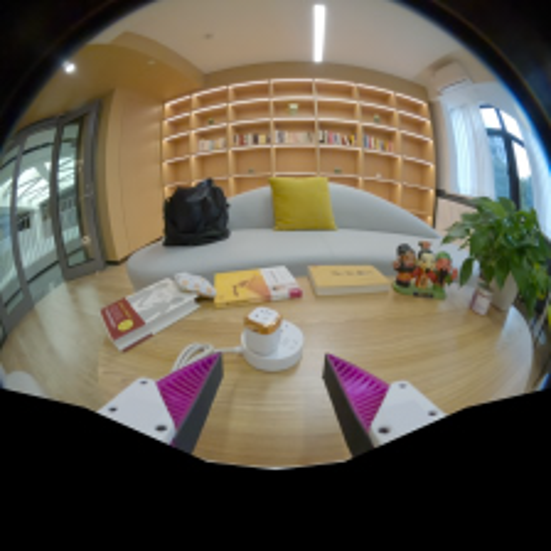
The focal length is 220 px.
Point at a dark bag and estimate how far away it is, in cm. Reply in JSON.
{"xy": [198, 215], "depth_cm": 100.3}
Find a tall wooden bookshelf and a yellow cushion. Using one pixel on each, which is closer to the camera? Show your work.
Tall wooden bookshelf: at (375, 141), depth: about 225.1 cm
Yellow cushion: at (298, 202), depth: about 128.4 cm
Depths: 128.4 < 225.1
Answer: yellow cushion
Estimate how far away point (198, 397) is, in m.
0.09
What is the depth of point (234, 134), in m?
2.39
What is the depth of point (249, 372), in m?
0.30
